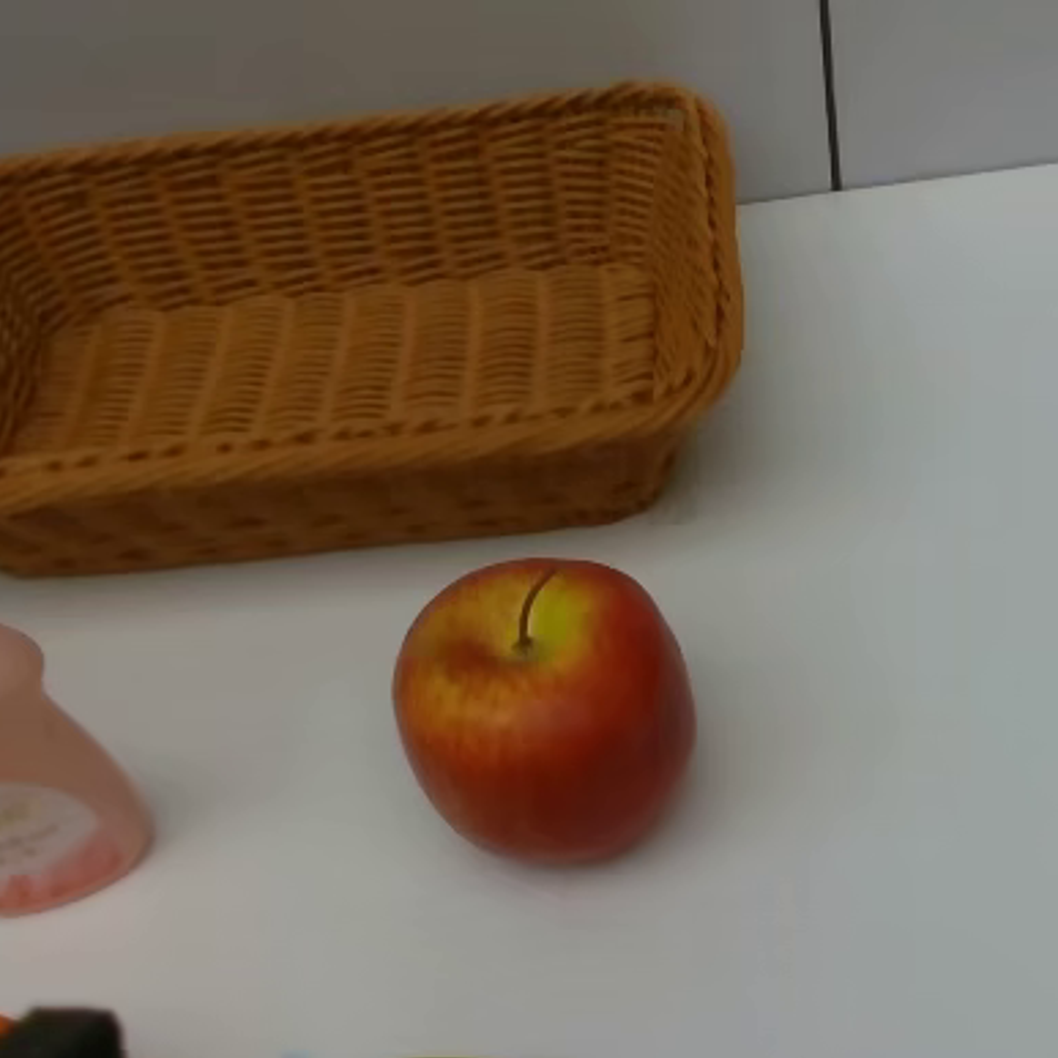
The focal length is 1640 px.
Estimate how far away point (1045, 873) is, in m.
0.439
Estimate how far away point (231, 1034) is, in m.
0.435
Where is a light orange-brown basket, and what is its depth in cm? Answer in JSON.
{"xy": [452, 321], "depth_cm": 62.1}
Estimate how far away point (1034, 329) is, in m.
0.600
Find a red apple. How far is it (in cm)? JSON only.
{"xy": [542, 695], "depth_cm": 40.9}
